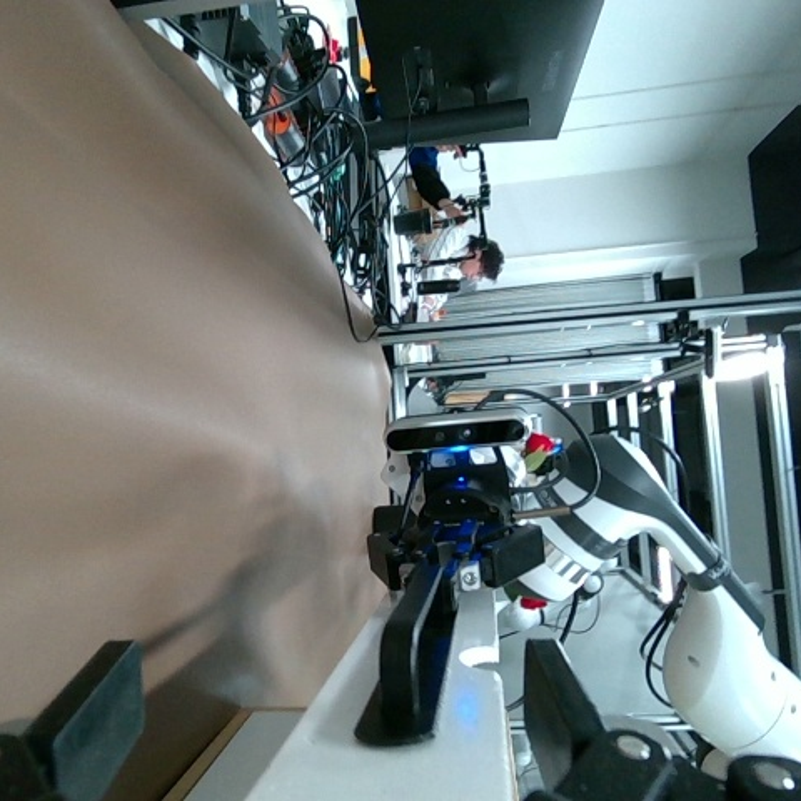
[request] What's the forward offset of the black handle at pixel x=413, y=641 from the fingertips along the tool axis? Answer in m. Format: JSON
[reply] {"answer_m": 0.066}
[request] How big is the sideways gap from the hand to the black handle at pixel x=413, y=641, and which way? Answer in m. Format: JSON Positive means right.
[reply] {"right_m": 0.024}
